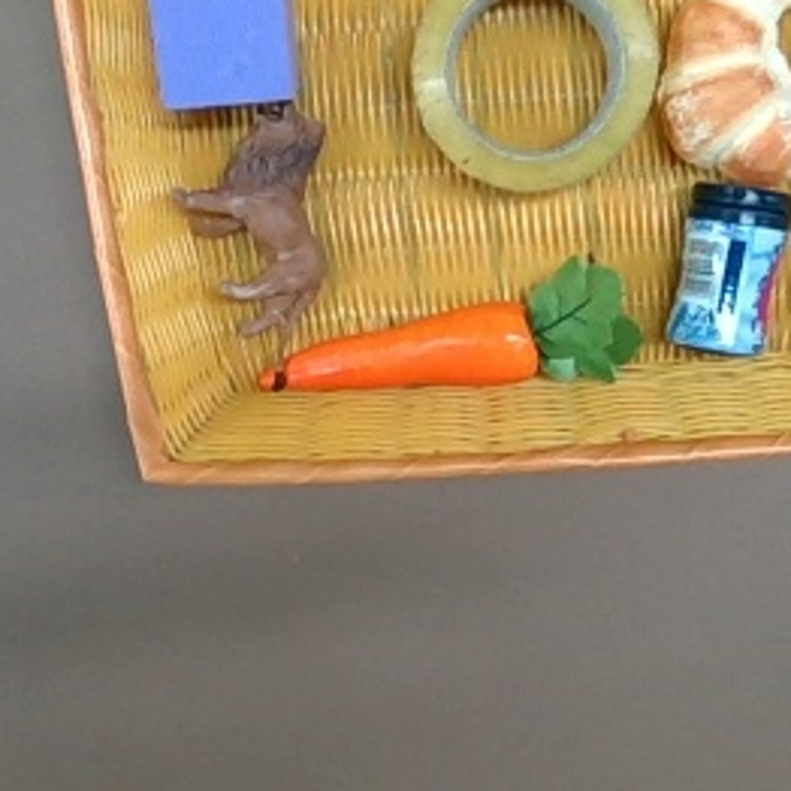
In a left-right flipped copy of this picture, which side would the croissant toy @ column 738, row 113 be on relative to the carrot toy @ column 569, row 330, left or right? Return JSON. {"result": "left"}
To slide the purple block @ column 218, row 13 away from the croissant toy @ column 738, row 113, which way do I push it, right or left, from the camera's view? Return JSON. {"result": "left"}
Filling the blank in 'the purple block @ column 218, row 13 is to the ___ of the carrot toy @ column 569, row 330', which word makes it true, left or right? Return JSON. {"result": "left"}
